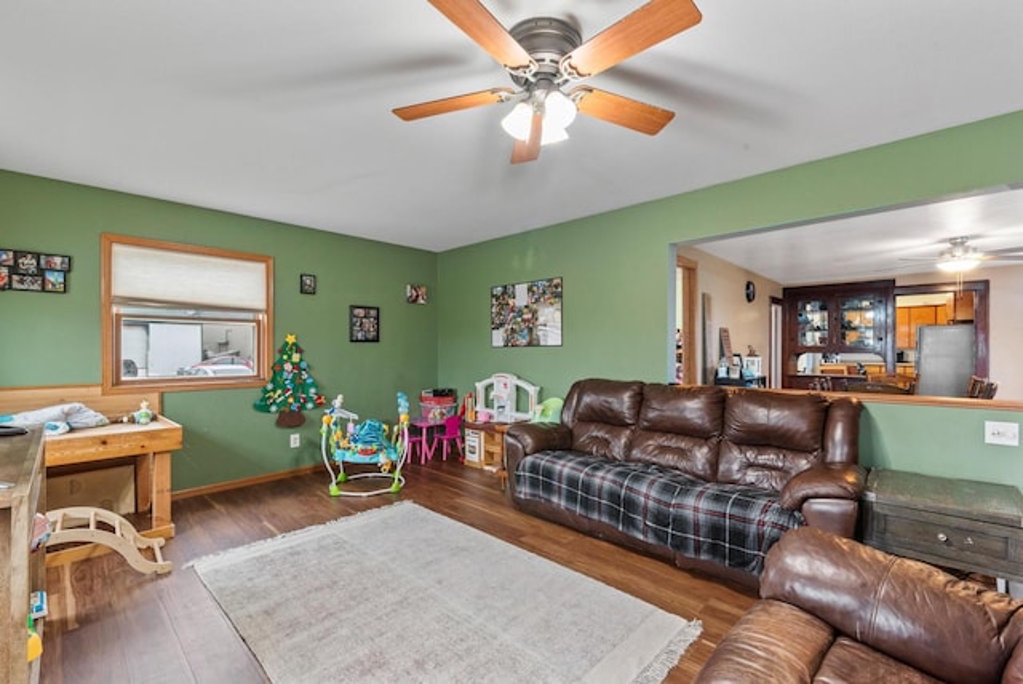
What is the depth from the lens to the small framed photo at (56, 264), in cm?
327.0
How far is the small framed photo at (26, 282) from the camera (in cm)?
318.4
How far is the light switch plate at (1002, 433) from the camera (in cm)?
242.6
